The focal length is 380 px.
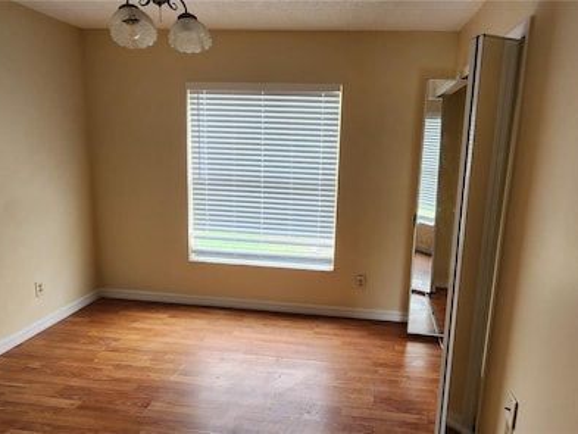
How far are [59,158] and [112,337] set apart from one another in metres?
1.41

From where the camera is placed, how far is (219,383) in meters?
2.30

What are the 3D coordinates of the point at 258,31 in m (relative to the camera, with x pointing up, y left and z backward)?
(1.39, 0.22, -2.91)

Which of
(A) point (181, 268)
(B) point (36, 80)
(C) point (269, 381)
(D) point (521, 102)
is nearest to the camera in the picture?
(D) point (521, 102)

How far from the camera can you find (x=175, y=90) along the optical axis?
3.11 metres

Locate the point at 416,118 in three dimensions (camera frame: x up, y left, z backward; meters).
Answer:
(0.74, -0.97, -2.80)

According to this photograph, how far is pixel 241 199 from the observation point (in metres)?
3.24

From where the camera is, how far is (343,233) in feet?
10.1

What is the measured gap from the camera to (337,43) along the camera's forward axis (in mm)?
2822

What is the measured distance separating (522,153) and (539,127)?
0.13 m

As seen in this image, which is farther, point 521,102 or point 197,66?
point 197,66

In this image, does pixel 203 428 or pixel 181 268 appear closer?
pixel 203 428

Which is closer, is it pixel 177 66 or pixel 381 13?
pixel 381 13

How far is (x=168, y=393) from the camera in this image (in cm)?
222

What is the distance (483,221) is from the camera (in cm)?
152

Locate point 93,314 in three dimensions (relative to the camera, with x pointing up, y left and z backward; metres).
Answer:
(-0.80, 1.59, -3.28)

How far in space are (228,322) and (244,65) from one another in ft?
6.63

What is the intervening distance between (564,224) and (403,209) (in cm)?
186

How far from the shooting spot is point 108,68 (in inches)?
125

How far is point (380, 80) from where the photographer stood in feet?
9.21

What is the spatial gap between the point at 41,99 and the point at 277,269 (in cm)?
213

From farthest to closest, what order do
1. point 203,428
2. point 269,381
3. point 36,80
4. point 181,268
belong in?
1. point 181,268
2. point 36,80
3. point 269,381
4. point 203,428

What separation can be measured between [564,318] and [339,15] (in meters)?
2.20
